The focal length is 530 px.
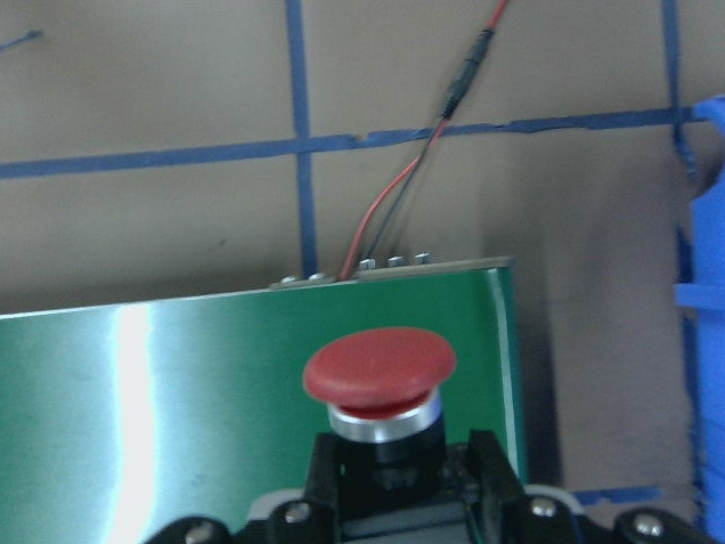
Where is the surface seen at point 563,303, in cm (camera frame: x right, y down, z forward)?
(12.8, 2.0, 33.8)

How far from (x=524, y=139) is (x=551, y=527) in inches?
10.84

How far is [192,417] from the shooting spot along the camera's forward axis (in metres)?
0.273

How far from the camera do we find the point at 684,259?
13.22 inches

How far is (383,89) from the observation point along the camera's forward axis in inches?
13.25

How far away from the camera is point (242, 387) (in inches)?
10.71

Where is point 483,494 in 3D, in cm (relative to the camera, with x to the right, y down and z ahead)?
(3.0, 5.6, 13.2)

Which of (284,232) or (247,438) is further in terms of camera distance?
(284,232)

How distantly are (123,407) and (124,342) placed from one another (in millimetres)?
34

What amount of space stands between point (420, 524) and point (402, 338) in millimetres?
50

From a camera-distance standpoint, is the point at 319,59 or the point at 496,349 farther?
the point at 319,59

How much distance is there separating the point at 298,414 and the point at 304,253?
0.109 metres

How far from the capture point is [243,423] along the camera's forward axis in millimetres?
272

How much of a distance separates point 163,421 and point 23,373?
0.252 feet

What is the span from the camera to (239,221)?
340mm

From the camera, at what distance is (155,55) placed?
33.8 centimetres

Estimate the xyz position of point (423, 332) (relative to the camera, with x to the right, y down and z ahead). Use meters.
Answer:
(0.018, 0.018, 0.159)

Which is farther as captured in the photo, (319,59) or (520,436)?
(319,59)

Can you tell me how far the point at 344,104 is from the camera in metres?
0.337

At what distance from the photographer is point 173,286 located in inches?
13.47

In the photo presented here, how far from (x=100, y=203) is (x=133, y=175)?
2.8 centimetres
